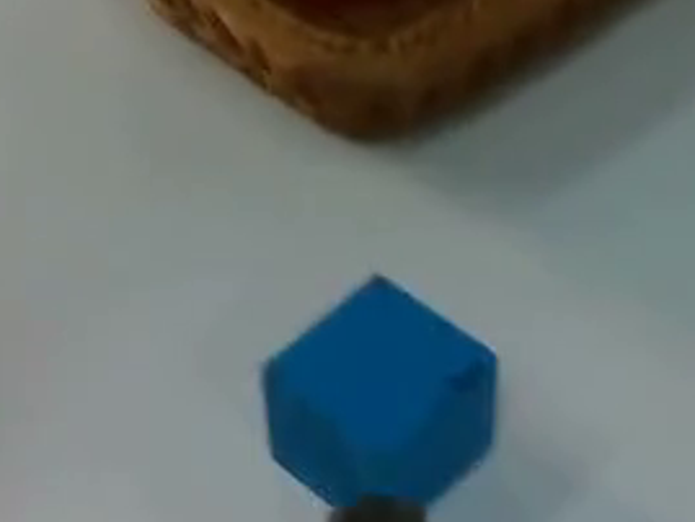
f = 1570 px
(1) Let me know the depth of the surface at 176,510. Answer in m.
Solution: 0.480 m
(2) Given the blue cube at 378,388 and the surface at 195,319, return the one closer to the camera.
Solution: the blue cube at 378,388
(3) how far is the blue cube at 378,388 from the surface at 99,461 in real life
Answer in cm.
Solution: 10.1 cm
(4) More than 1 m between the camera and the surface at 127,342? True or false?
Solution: false
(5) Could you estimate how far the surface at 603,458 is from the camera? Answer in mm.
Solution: 486 mm
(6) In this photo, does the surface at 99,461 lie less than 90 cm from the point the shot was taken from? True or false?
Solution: true
